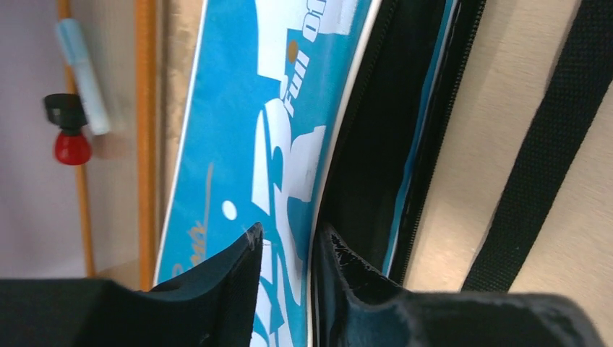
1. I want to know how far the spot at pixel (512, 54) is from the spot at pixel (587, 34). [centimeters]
about 2.4 cm
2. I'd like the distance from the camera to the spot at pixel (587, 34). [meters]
about 0.116 m
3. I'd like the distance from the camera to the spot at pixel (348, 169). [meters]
about 0.166 m
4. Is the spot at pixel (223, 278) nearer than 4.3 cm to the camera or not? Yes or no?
no
